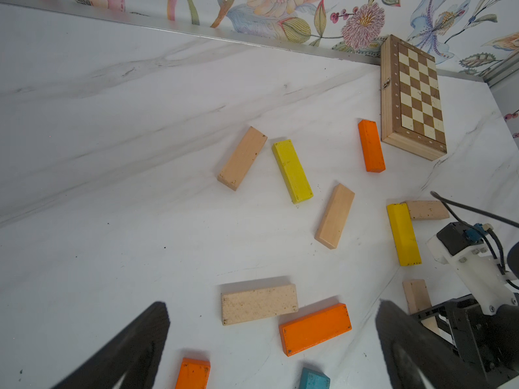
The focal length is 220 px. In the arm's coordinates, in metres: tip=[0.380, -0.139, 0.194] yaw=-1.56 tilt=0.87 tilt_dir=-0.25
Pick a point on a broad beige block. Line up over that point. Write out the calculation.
Broad beige block: at (253, 305)
Spot straight below the gripper: (231, 293)
Error right in the image ≈ 0.026 m
Error up in the image ≈ -0.011 m
Image right, in the arm's axes = (cos(yaw), sin(yaw)) = (cos(-1.56), sin(-1.56)) = (0.011, -1.000)
Image up, in the arm's axes = (-sin(yaw), cos(yaw)) = (1.000, 0.011)
Move = error right × image right + error up × image up = 0.026 × (0.011, -1.000) + (-0.011) × (1.000, 0.011) = (-0.011, -0.026) m
Goal = tip + move = (0.380, -0.139) + (-0.011, -0.026) = (0.369, -0.165) m
Distance to move = √((-0.011)² + (-0.026)²) = 0.028 m
Lined up before moving (within 0.02 m)? 0.028 ≥ 0.02, so no
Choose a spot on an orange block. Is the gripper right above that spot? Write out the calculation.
Orange block: at (319, 326)
Spot straight below the gripper: (231, 293)
Error right in the image ≈ 0.106 m
Error up in the image ≈ -0.036 m
Image right, in the arm's axes = (cos(yaw), sin(yaw)) = (cos(-1.56), sin(-1.56)) = (0.011, -1.000)
Image up, in the arm's axes = (-sin(yaw), cos(yaw)) = (1.000, 0.011)
Move = error right × image right + error up × image up = 0.106 × (0.011, -1.000) + (-0.036) × (1.000, 0.011) = (-0.035, -0.106) m
Goal = tip + move = (0.380, -0.139) + (-0.035, -0.106) = (0.345, -0.245) m
Distance to move = √((-0.035)² + (-0.106)²) = 0.112 m
Lined up (within 0.02 m)? 0.112 ≥ 0.02, so no
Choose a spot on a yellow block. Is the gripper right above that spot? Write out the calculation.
Yellow block: at (288, 162)
Spot straight below the gripper: (231, 293)
Error right in the image ≈ 0.072 m
Error up in the image ≈ 0.162 m
Image right, in the arm's axes = (cos(yaw), sin(yaw)) = (cos(-1.56), sin(-1.56)) = (0.011, -1.000)
Image up, in the arm's axes = (-sin(yaw), cos(yaw)) = (1.000, 0.011)
Move = error right × image right + error up × image up = 0.072 × (0.011, -1.000) + 0.162 × (1.000, 0.011) = (0.163, -0.070) m
Goal = tip + move = (0.380, -0.139) + (0.163, -0.070) = (0.543, -0.209) m
Distance to move = √(0.163² + (-0.070)²) = 0.177 m
Lined up (within 0.02 m)? 0.177 ≥ 0.02, so no
